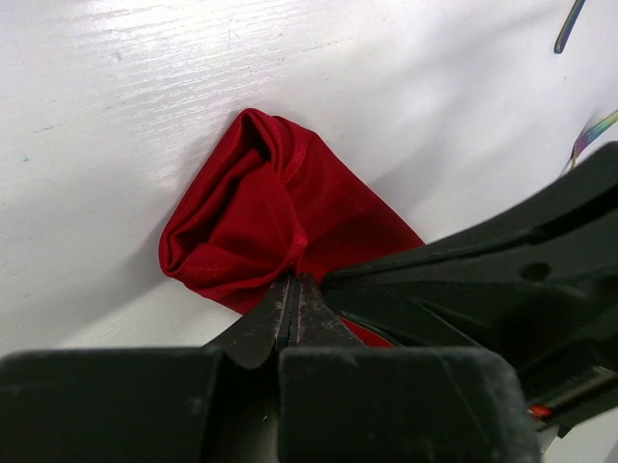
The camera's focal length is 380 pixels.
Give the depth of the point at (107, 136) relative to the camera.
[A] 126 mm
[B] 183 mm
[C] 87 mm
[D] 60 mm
A
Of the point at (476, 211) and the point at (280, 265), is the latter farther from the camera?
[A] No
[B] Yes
A
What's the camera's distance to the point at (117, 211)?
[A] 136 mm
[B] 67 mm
A
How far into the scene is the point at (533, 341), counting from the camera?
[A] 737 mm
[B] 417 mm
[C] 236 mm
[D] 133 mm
D
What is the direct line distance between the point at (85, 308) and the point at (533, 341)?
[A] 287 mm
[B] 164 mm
B
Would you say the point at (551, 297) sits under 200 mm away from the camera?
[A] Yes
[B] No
A
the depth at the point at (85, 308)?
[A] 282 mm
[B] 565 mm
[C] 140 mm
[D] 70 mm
C
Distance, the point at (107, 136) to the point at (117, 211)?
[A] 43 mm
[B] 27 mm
B
